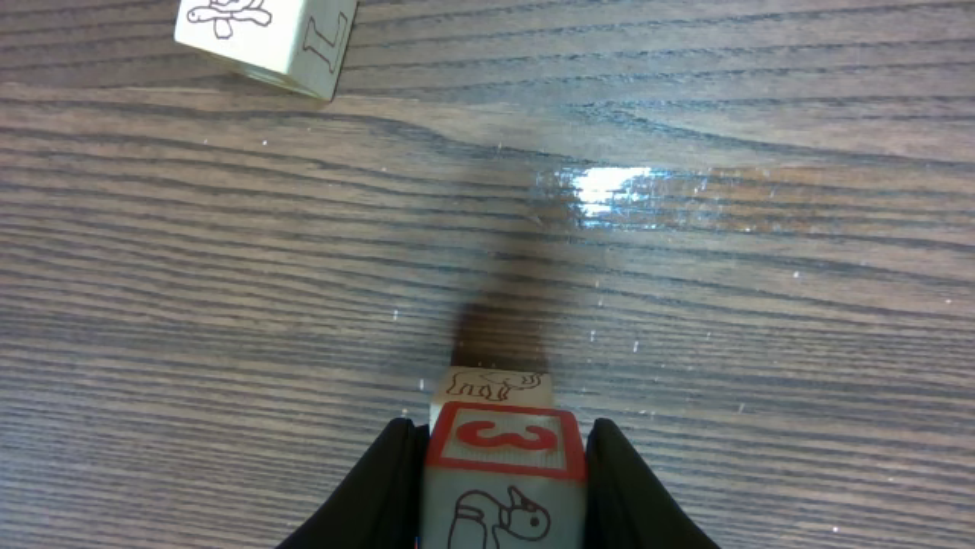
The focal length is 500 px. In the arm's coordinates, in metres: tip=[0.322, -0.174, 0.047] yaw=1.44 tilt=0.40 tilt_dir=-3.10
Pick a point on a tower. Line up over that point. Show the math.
Tower: pixel (503, 439)
Spot straight below the gripper: (484, 450)
Offset right in the image ~ 0.004 m
Offset up in the image ~ 0.003 m
Image right, in the arm's axes = (cos(yaw), sin(yaw)) = (cos(1.44), sin(1.44)) = (0.130, 0.991)
Image up, in the arm's axes = (-sin(yaw), cos(yaw)) = (-0.991, 0.130)
Move = offset right * image right + offset up * image up = 0.004 * (0.130, 0.991) + 0.003 * (-0.991, 0.130) = (-0.002, 0.004) m
Target = tip + move = (0.322, -0.174) + (-0.002, 0.004) = (0.320, -0.170) m
Distance to move = sqrt((-0.002)**2 + 0.004**2) = 0.004 m
Lined up already (within 0.02 m)? 0.004 < 0.02, so yes
